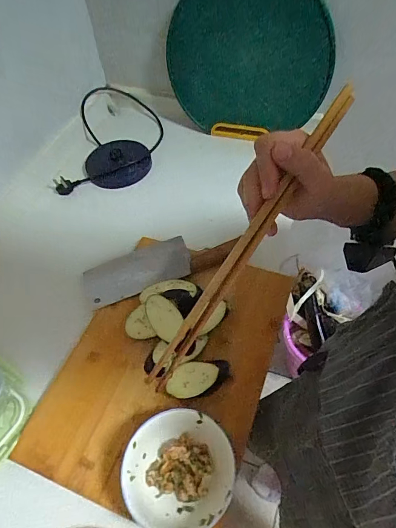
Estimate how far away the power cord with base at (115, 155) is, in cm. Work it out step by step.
Edges: (106, 86), (67, 195)
Real size: about 26.4 cm
Size in pixels = sqrt((106 - 67)^2 + (195 - 86)^2) = 116 px
Focal length: about 370 px
Depth = focal length * real size / size in pixels = 370 * 26.4 / 116 = 84.2 cm
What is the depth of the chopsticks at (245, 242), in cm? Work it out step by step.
Edges: (352, 86), (159, 376)
Real size: about 29.2 cm
Size in pixels = sqrt((352 - 159)^2 + (376 - 86)^2) = 348 px
Depth = focal length * real size / size in pixels = 370 * 29.2 / 348 = 31.0 cm
